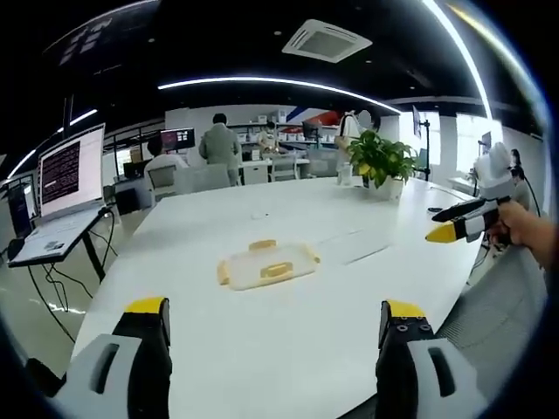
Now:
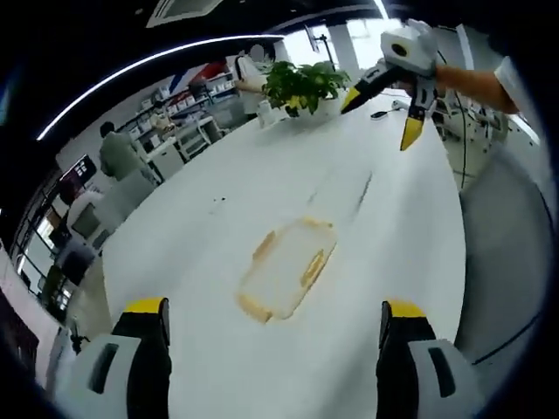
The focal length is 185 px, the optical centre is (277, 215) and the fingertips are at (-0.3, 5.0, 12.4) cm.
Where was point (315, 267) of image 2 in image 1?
[279, 272]
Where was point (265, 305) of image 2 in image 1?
[229, 274]
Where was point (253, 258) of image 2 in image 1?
[249, 249]
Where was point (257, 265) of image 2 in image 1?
[249, 255]
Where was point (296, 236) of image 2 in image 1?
[289, 253]
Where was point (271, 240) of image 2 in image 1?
[269, 245]
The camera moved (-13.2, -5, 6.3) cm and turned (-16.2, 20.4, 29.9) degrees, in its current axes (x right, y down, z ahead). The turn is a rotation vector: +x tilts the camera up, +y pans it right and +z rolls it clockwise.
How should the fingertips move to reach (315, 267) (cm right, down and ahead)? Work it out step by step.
Match in image 1: (279, 272)
Lens distortion: small
Corrected for the turn = (279, 272) rotated by (16.2, -20.4, -29.9) degrees = (230, 229)
Shift in x = 230 - 315 = -85 px
Pixels from centre = 230 - 277 = -47 px
Depth = (focal length * move right - pixels from centre * move ahead) / shift = (185 * (-13.2) - (-47) * 6.3) / (-85) = (-2442 - (-296.1)) / (-85) = -2145.9 / (-85) = 25.2 cm
Right of the camera ~ 5.4 cm
Down from the camera ~ 7.4 cm
Offset = (right, down, depth) - fingertips = (5.4, 7.4, 25.2) - (-0.3, 5.0, 12.4) = (5.7, 2.4, 12.8) cm
Would closing now pinch that exact spot? no
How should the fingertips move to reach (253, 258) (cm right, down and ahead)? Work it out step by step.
Match in image 1: (249, 249)
Lens distortion: small
Corrected for the turn = (249, 249) rotated by (16.2, -20.4, -29.9) degrees = (189, 227)
Shift in x = 189 - 253 = -64 px
Pixels from centre = 189 - 277 = -88 px
Depth = (focal length * move right - pixels from centre * move ahead) / shift = (185 * (-13.2) - (-88) * 6.3) / (-64) = (-2442 - (-554.4)) / (-64) = -1887.6 / (-64) = 29.5 cm
Right of the camera ~ -3.9 cm
Down from the camera ~ 7.1 cm
Offset = (right, down, depth) - fingertips = (-3.9, 7.1, 29.5) - (-0.3, 5.0, 12.4) = (-3.6, 2.1, 17.1) cm
Would closing now pinch that exact spot? no
